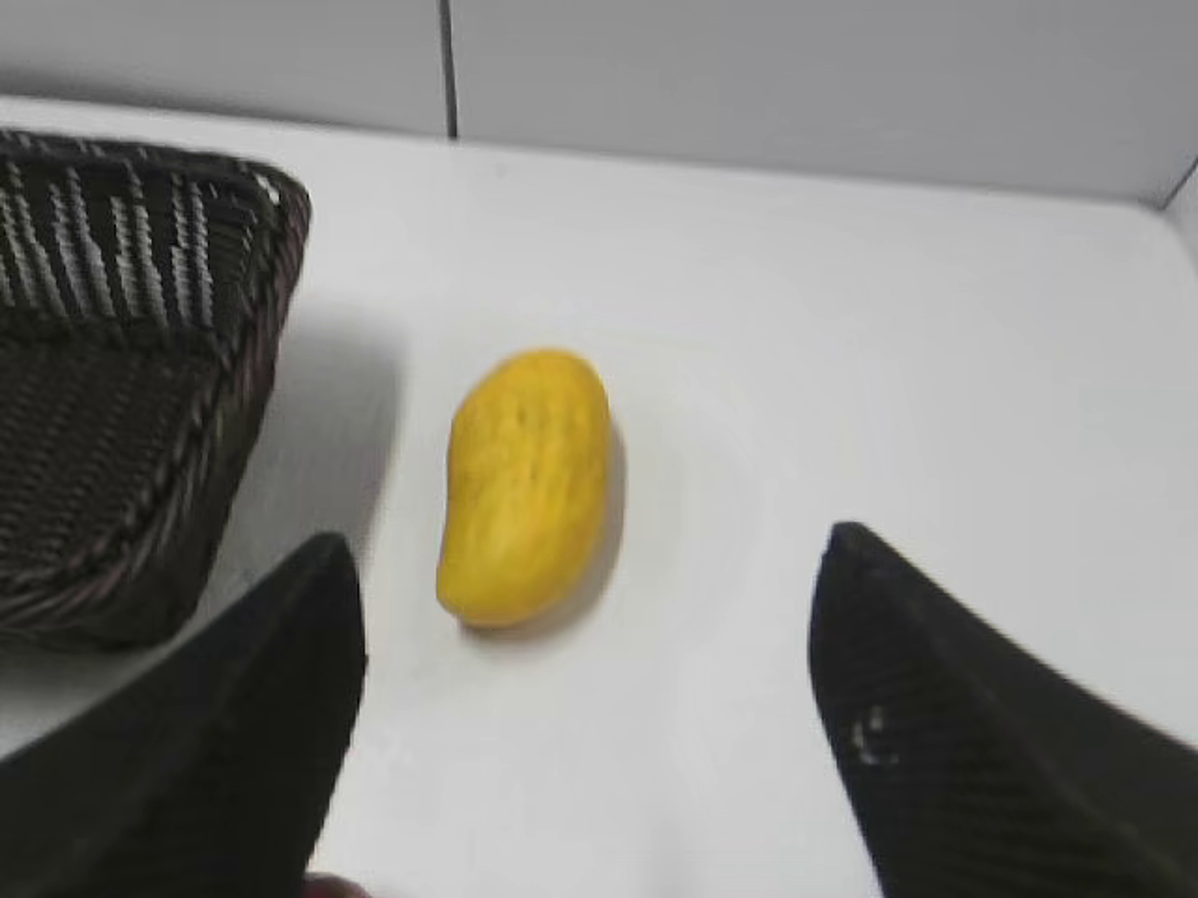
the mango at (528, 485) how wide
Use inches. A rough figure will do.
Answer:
Roughly 2 in.
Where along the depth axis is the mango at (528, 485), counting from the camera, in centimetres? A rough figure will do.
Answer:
Roughly 32 cm.
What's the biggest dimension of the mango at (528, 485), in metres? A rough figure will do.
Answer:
Roughly 0.11 m.
